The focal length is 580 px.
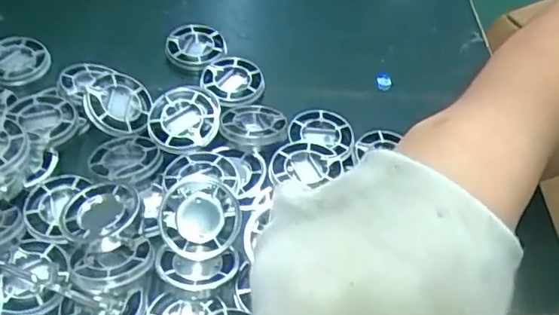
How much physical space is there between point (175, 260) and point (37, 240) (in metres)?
0.070

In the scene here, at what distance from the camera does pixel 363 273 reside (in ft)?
0.570

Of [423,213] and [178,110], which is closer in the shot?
[423,213]

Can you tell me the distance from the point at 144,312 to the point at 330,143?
5.59 inches

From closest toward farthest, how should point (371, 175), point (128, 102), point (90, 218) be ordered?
point (371, 175), point (90, 218), point (128, 102)

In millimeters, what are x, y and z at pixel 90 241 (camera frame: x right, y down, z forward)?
(-89, 40, 274)

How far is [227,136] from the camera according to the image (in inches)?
12.81

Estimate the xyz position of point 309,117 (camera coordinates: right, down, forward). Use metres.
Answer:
(0.018, -0.024, 0.348)

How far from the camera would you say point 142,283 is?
0.266 meters

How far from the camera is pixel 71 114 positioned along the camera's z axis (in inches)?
13.00

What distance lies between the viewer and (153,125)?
0.327 m

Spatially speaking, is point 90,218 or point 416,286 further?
point 90,218

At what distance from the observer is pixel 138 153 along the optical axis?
1.039 feet

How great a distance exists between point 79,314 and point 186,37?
202mm

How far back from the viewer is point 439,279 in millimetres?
178

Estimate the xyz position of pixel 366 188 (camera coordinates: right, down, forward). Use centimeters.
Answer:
(3.0, 1.1, 20.2)

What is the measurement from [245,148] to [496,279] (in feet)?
0.544

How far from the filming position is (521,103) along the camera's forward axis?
0.244m

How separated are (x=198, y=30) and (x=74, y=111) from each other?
0.108m

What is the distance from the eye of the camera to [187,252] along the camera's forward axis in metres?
0.272

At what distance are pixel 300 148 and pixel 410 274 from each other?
0.148 m

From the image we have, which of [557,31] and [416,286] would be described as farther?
[557,31]

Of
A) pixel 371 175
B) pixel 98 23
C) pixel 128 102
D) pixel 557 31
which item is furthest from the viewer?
pixel 98 23
